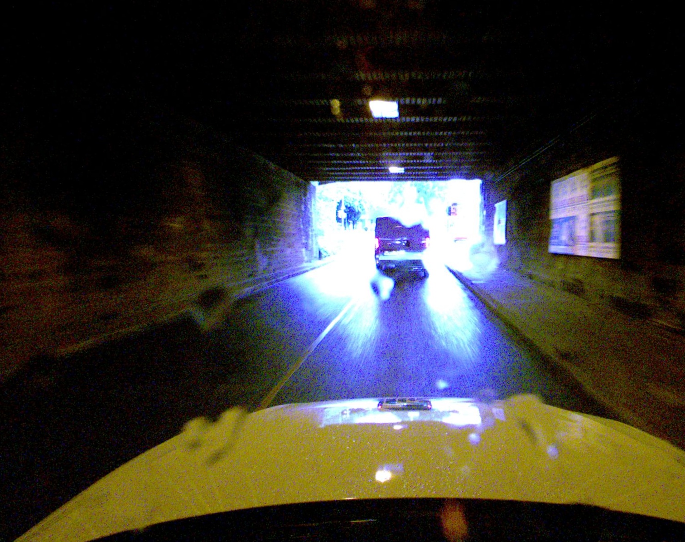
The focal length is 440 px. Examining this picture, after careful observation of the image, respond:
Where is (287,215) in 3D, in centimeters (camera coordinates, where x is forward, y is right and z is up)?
(1858, -216, 233)

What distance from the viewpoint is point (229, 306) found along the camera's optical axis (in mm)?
10399

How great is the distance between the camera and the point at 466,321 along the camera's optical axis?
761 centimetres

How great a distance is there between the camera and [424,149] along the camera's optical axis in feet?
48.9

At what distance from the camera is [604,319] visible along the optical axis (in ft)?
21.0

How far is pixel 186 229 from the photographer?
34.6ft

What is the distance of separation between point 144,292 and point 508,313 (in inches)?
265

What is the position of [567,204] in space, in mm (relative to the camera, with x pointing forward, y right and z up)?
(9348, 5154, 1480)

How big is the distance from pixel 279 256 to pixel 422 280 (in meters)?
5.75

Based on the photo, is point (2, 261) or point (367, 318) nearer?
point (2, 261)

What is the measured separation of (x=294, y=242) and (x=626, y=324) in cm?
1492

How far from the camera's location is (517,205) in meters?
14.2

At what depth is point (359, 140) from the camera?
13.9m

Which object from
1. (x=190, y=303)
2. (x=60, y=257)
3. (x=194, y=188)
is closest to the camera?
(x=60, y=257)

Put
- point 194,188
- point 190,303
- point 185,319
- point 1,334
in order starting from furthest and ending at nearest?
point 194,188
point 190,303
point 185,319
point 1,334

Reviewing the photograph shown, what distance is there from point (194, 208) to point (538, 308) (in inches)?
313

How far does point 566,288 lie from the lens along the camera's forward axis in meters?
9.57

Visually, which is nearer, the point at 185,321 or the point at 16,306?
the point at 16,306

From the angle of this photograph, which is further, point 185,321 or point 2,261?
point 185,321

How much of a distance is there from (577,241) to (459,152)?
6927 millimetres

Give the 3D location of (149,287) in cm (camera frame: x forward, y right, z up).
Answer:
(904, -361, -27)

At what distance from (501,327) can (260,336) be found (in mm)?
3795

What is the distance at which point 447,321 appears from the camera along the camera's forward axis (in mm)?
7652
